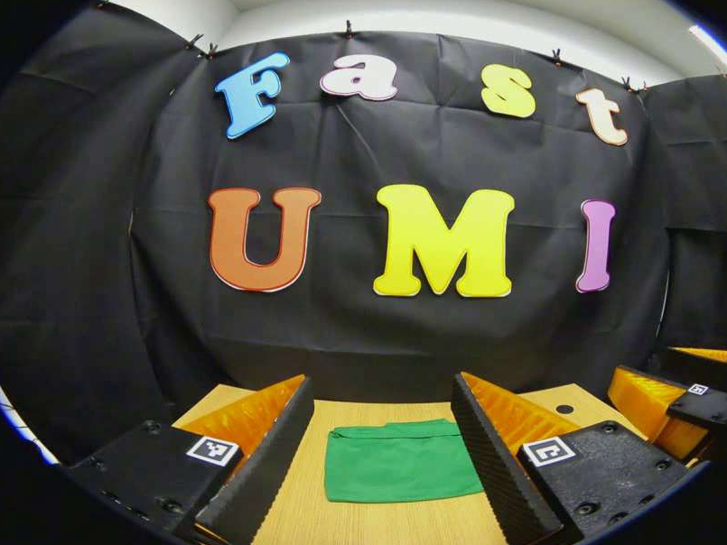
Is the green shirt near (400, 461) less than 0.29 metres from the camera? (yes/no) no
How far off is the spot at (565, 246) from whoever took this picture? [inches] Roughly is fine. roughly 25 inches
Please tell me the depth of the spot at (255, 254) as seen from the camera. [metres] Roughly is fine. roughly 0.69 metres
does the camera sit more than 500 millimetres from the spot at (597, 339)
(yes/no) yes
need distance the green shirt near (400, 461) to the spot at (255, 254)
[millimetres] roughly 622 millimetres
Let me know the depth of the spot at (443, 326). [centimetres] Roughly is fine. roughly 66 centimetres
